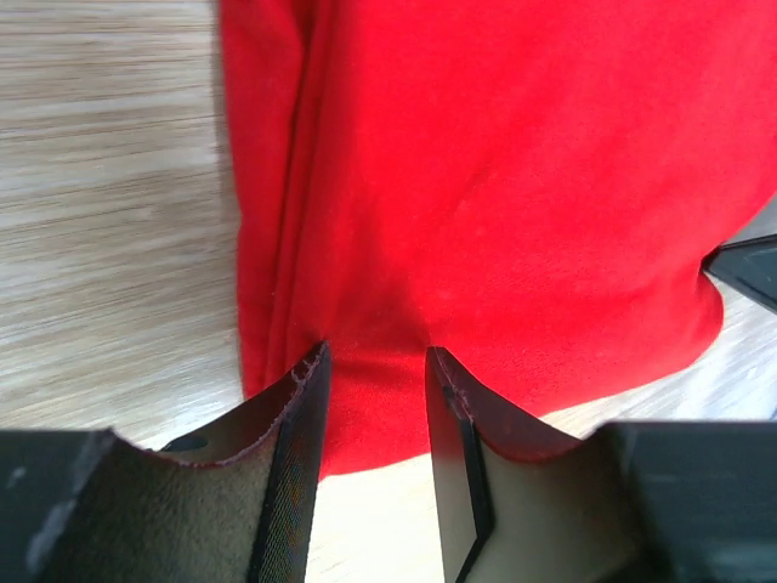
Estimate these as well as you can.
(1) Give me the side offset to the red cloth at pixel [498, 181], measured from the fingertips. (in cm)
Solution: 3.8 right
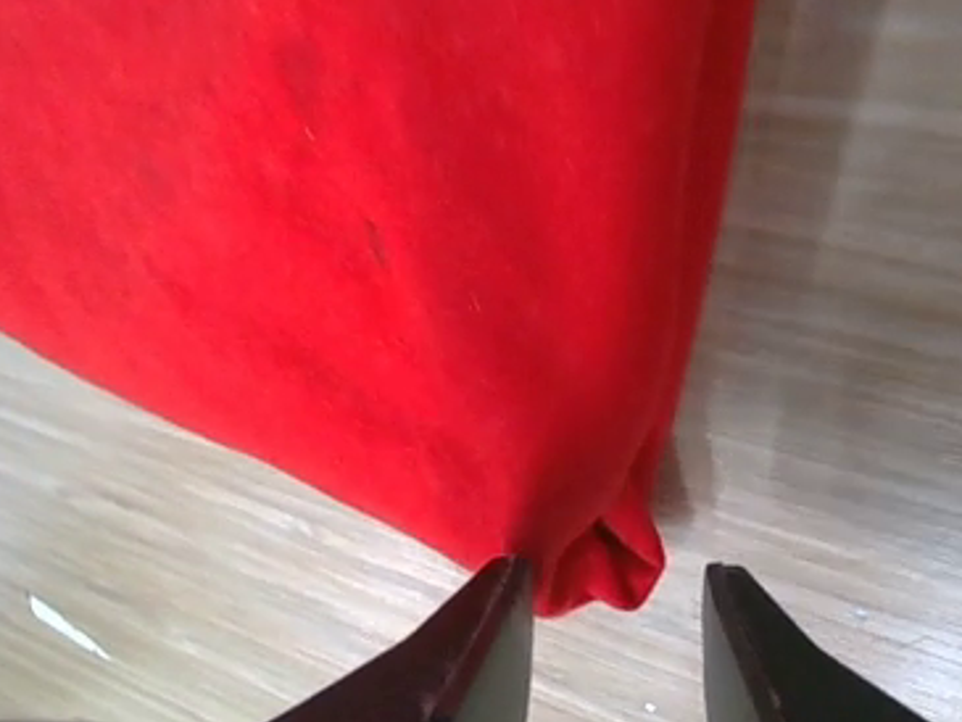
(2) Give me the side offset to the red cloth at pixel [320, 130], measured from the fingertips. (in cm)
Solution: 4.1 left
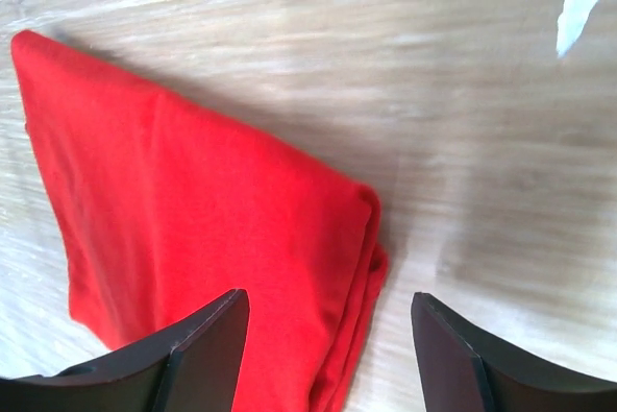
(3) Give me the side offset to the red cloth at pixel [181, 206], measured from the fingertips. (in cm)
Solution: 7.1 left
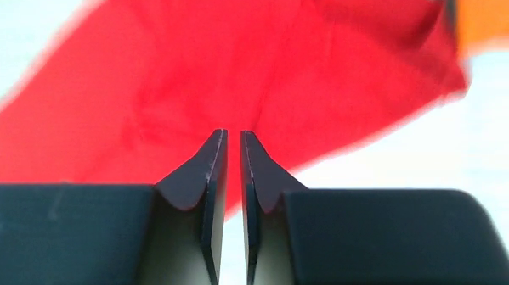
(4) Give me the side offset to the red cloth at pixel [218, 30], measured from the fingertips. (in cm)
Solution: 1.4 left
